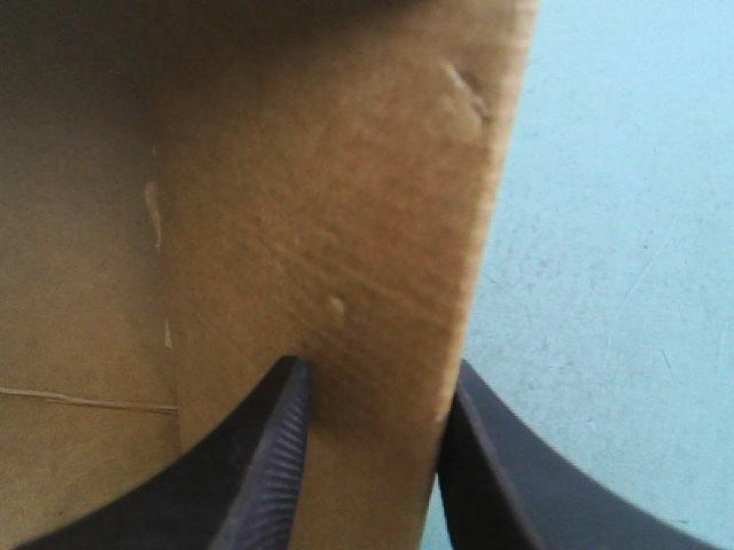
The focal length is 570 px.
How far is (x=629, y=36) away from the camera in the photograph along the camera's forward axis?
33.5 cm

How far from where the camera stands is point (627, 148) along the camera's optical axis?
0.303 meters

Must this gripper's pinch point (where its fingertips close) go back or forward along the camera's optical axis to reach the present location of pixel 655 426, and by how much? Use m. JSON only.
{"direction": "forward", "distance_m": 0.122}

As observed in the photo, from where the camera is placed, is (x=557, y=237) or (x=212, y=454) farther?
(x=557, y=237)

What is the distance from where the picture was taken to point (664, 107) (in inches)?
12.38

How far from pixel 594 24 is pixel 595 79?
0.041 m

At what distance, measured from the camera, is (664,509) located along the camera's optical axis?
23.2cm

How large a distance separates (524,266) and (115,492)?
20.0 cm

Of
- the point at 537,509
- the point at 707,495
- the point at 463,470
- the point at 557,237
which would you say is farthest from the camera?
the point at 557,237

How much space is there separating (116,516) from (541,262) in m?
0.240

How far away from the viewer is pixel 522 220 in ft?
0.930

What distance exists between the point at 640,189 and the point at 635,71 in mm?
78

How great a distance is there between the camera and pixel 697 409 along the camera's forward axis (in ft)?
0.815

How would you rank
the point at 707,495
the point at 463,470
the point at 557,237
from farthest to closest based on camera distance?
the point at 557,237, the point at 707,495, the point at 463,470

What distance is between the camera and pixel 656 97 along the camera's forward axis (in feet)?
1.039

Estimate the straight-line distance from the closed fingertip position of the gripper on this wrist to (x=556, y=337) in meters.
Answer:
0.162

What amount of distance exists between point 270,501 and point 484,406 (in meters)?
0.038

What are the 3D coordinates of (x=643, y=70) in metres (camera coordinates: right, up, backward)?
(0.158, 0.101, -0.325)

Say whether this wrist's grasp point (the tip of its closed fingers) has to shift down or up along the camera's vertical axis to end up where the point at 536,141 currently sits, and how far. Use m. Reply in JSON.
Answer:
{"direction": "up", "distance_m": 0.089}

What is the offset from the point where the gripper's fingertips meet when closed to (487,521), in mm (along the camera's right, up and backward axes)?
(15, -5, 44)

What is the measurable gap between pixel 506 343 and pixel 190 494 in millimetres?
206

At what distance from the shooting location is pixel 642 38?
0.335 meters

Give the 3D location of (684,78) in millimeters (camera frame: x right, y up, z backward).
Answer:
(180, 96, -323)

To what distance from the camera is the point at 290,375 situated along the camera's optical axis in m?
0.107

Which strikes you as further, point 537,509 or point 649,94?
point 649,94

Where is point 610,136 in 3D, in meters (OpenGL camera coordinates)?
(0.131, 0.060, -0.306)

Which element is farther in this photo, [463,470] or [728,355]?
[728,355]
